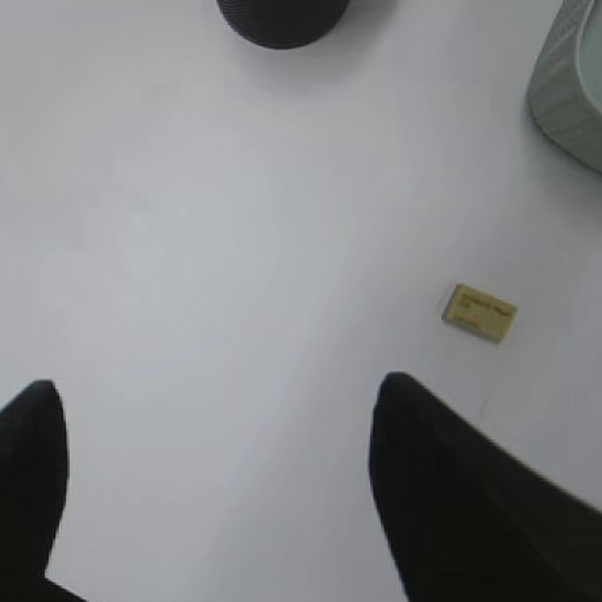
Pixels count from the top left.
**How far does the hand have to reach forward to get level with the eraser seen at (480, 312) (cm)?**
20.7 centimeters

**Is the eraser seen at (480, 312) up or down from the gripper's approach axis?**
Down

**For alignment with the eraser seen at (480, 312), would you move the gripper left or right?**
Right

